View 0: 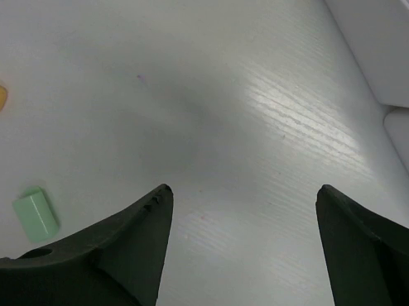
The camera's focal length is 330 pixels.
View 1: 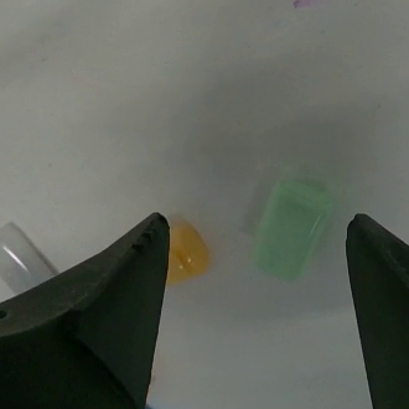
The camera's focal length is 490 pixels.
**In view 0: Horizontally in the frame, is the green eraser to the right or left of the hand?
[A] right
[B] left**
B

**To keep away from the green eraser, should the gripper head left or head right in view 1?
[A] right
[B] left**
B

